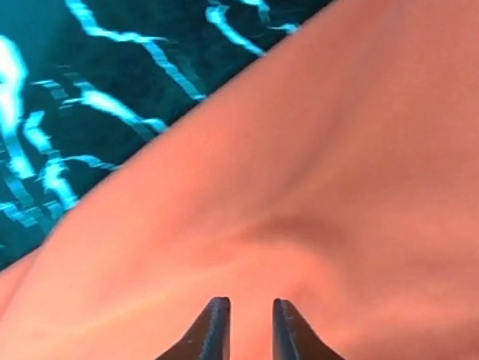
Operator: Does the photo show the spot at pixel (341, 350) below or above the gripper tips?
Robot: below
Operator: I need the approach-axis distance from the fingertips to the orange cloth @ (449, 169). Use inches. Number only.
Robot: 0.7
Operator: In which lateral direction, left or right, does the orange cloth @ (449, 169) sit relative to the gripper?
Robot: right
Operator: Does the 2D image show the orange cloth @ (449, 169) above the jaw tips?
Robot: yes
